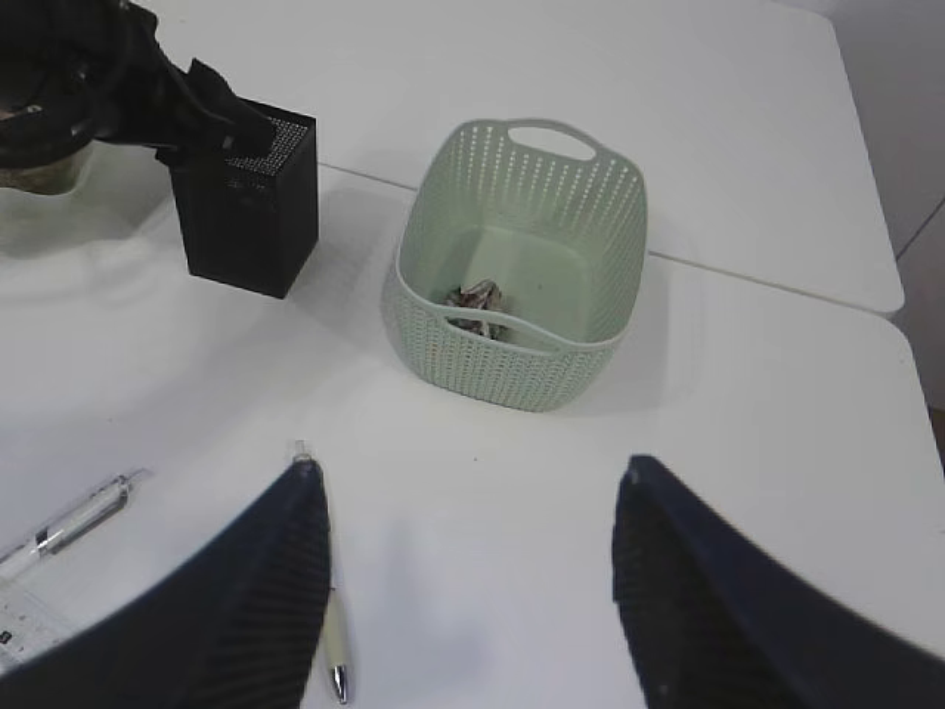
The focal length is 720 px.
How far should the hand move laterally to line up with the white pen near x=335, y=650, in metres?
left by 0.06
How far in front of the end effector tip, along its axis, is the white pen near x=335, y=650, in metres?
0.17
Which one, up or down in the camera frame, makes the tool point straight at the white pen near x=335, y=650?
down
